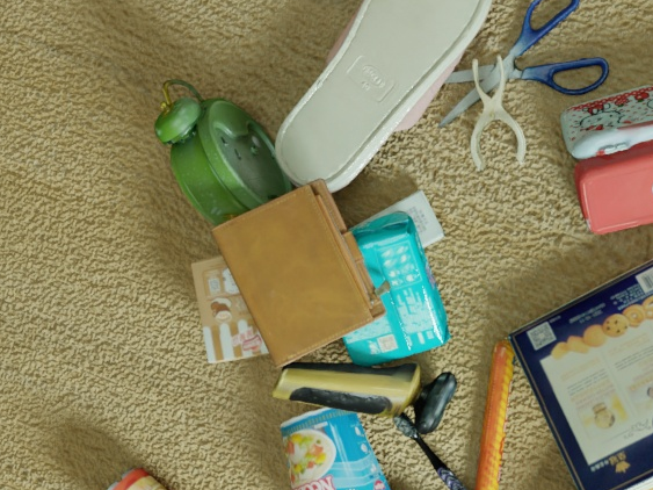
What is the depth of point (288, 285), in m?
0.878
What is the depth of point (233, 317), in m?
0.927
